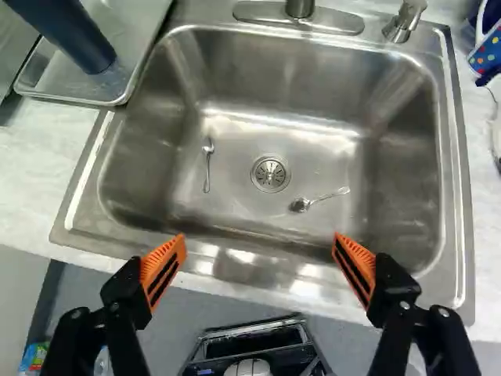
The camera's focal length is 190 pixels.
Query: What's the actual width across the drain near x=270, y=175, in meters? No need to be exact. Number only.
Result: 0.11
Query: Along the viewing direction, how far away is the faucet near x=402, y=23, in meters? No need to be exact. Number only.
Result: 0.33
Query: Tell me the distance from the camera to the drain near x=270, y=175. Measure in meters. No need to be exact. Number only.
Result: 0.51
